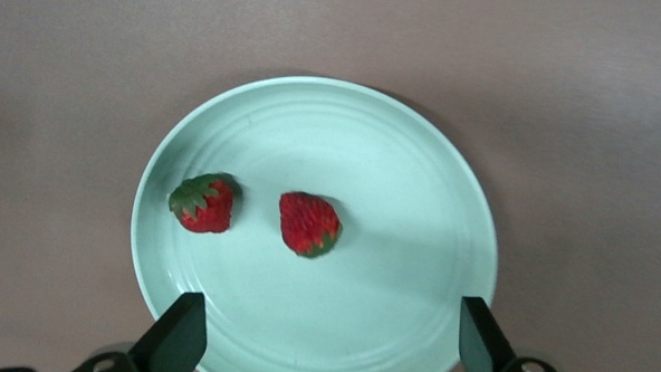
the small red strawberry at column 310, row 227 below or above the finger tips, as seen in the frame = Above.
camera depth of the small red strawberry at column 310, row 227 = 22.4cm.
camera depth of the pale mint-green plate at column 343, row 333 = 26.4cm.
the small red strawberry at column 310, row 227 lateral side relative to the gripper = Left.
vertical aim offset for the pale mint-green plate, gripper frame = 5.5cm down.
